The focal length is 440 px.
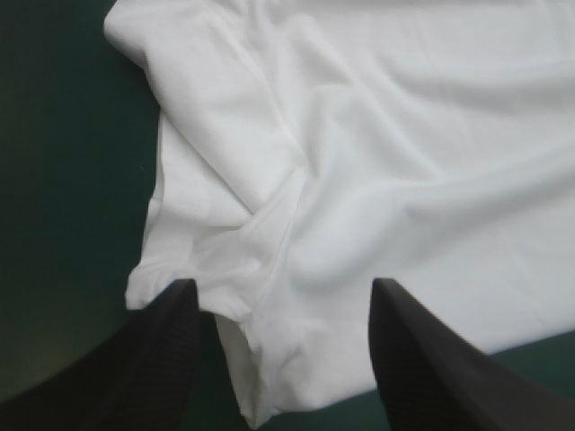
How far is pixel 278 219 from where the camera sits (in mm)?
211

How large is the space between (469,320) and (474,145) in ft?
0.311

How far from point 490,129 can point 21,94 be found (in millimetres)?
259

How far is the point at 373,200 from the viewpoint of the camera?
0.777ft

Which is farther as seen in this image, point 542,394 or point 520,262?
point 520,262

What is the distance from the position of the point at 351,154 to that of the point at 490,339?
118 millimetres

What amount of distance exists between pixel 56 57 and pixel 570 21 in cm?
30.1

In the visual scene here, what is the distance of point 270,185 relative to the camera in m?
0.221

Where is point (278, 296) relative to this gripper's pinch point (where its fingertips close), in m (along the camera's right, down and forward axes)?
(-0.004, 0.019, 0.095)

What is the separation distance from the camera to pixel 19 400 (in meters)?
0.066

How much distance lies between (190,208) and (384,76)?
13.3cm

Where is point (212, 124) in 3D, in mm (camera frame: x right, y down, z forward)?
(-36, -35, 227)

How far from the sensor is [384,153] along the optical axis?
9.68 inches

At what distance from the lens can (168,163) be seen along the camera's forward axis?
0.230 metres

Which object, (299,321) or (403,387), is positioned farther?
(299,321)

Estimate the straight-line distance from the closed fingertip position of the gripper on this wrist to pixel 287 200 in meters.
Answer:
0.100

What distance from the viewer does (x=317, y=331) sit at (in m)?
0.220

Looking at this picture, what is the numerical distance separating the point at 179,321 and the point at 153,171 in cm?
15.3

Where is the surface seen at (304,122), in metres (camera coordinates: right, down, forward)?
(0.011, -0.039, 0.245)

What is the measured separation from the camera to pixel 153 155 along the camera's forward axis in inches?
9.43

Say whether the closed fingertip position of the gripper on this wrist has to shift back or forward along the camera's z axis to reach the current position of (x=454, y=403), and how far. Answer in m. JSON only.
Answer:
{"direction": "back", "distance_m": 0.053}

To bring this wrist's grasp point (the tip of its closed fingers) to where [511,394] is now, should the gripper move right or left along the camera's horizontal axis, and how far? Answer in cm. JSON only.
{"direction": "right", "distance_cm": 3.3}

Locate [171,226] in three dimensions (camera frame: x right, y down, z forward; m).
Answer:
(-0.057, 0.017, 0.225)

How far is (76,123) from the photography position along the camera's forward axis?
241mm

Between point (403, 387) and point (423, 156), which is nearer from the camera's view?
point (403, 387)
